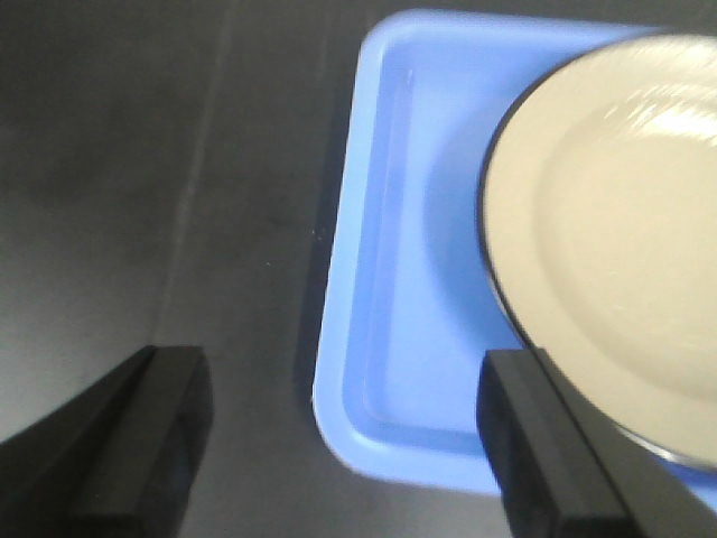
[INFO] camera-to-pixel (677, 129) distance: 31.7 cm
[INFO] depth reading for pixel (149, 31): 37.0 cm
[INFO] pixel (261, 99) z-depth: 35.0 cm
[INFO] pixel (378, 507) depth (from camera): 27.7 cm
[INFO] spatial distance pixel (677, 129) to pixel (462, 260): 14.4 cm
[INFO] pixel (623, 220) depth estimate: 31.0 cm
